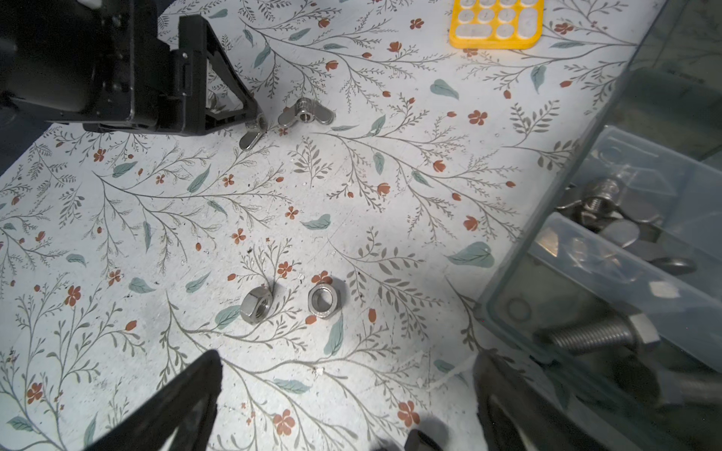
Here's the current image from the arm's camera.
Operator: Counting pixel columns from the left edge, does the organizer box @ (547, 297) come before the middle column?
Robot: No.
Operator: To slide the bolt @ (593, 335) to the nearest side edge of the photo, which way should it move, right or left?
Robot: Right.
